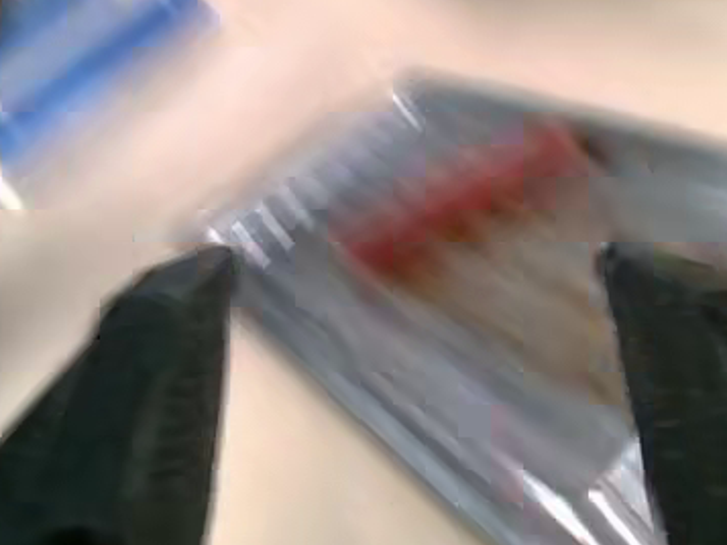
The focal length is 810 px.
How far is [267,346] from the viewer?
26.6 centimetres

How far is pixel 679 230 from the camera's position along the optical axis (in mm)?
216

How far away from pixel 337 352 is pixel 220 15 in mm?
343

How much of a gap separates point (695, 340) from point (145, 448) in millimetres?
50

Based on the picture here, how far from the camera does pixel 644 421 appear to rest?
0.291ft

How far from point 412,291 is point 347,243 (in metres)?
0.04

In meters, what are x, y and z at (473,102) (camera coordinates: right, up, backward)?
(0.043, 0.067, -0.310)

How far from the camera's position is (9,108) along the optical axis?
1.429ft

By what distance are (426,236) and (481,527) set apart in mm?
100

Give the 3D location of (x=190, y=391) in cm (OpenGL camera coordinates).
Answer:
(-1.7, -1.1, -8.0)

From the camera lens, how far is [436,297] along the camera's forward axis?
0.788 feet

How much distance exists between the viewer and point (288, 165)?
0.33 m

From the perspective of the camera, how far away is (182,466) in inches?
3.01

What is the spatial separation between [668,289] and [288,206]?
0.781 feet

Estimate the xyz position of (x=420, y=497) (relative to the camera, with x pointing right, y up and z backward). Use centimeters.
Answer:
(1.4, -5.4, -19.9)

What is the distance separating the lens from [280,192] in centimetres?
32.1

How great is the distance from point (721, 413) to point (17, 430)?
0.196 ft

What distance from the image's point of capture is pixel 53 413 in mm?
69
